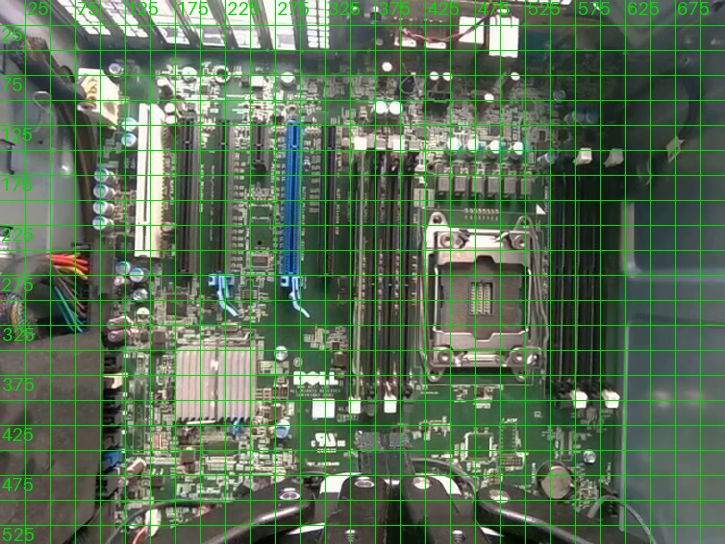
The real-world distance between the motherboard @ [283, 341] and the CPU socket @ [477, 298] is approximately 12.1 centimetres.
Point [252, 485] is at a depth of 24.9 centimetres.
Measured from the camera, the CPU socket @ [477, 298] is 27.6 centimetres away.
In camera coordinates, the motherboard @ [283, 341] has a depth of 26.8 centimetres.
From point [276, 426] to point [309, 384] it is 3.0 centimetres.
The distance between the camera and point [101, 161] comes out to 26.0 centimetres.
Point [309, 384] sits 26.9 centimetres from the camera.
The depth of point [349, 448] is 27.0 centimetres.
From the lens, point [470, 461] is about 27.7 centimetres away.
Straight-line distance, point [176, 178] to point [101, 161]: 4.4 centimetres.
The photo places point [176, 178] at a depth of 26.4 centimetres.
